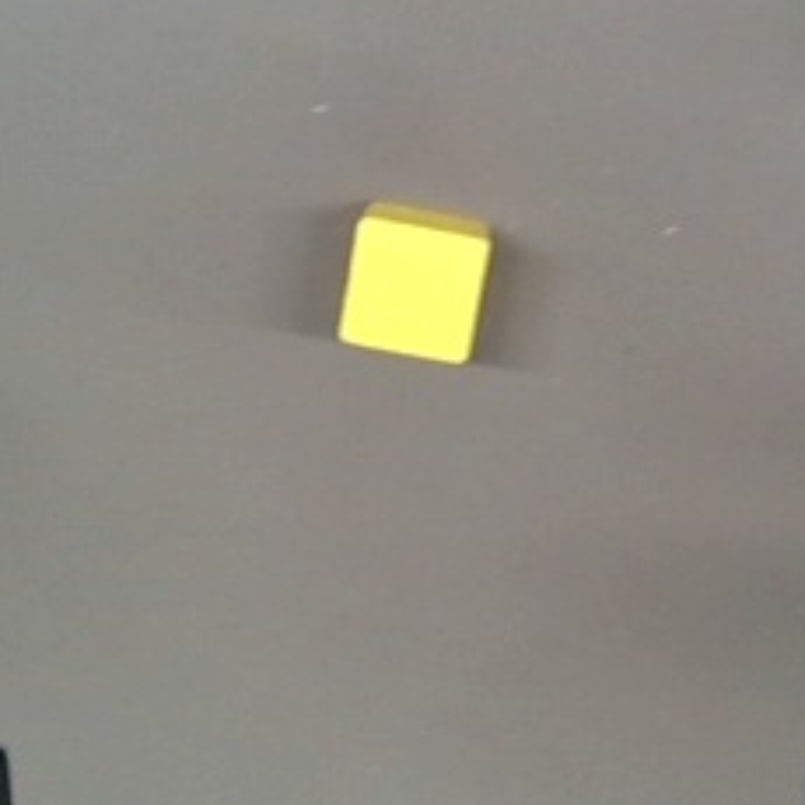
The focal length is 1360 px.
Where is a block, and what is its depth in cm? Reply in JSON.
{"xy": [421, 285], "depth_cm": 51.5}
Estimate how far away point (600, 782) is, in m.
0.609
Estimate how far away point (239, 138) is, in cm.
54.8
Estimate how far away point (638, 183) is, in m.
0.552
